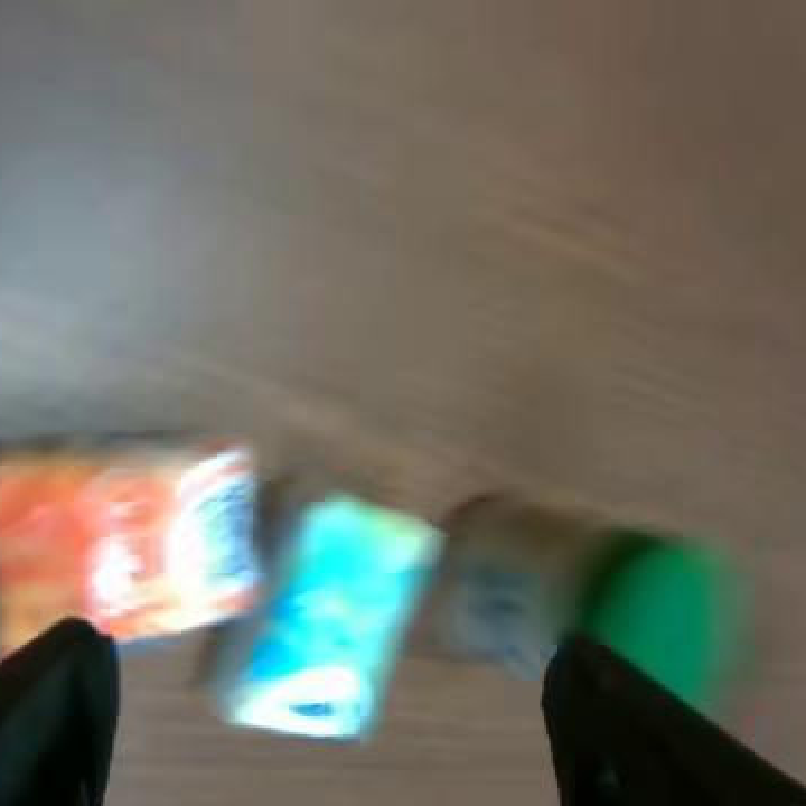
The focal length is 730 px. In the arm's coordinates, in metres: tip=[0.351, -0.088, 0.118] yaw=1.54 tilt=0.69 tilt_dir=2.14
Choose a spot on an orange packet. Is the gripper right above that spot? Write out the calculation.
Orange packet: at (117, 538)
Going straight down, the gripper lands at: (88, 508)
Error right in the image ≈ 0.007 m
Error up in the image ≈ -0.009 m
Image right, in the arm's axes = (cos(yaw), sin(yaw)) = (cos(1.54), sin(1.54)) = (0.031, 1.000)
Image up, in the arm's axes = (-sin(yaw), cos(yaw)) = (-1.000, 0.031)
Move = error right × image right + error up × image up = 0.007 × (0.031, 1.000) + (-0.009) × (-1.000, 0.031) = (0.009, 0.007) m
Target = tip + move = (0.351, -0.088) + (0.009, 0.007) = (0.360, -0.081) m
Distance to move = √(0.009² + 0.007²) = 0.011 m
Lined up (within 0.02 m)? 0.011 < 0.02, so yes
